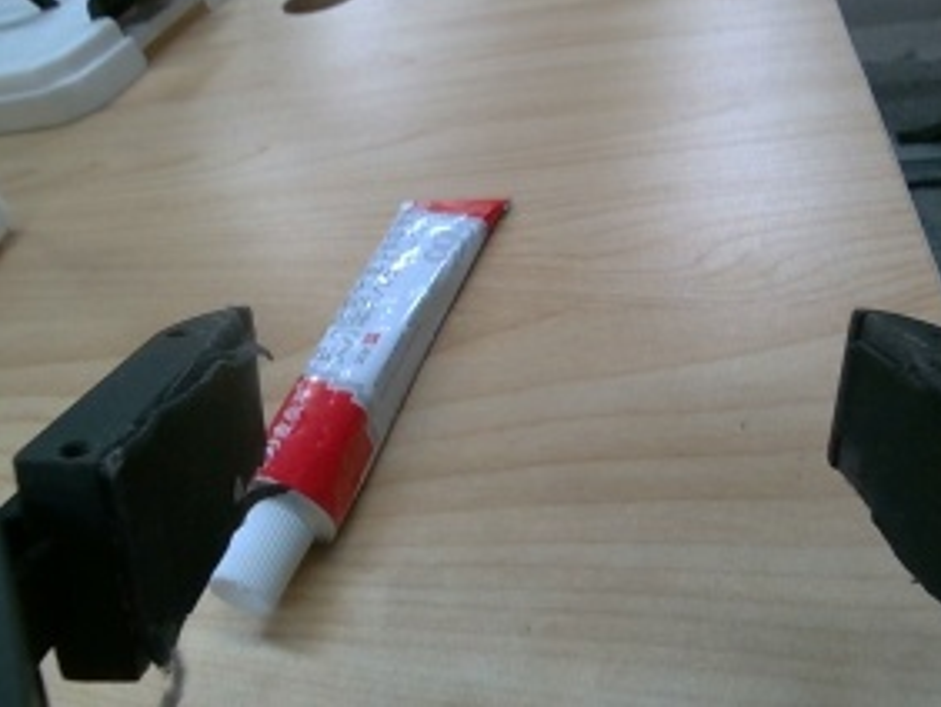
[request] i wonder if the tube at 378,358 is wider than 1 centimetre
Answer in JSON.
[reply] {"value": true}
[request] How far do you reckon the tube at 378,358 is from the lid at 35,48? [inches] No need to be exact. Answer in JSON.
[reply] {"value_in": 12}
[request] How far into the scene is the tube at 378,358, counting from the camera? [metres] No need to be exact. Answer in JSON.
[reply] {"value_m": 0.16}
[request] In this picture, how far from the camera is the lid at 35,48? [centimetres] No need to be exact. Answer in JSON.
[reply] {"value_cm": 35}
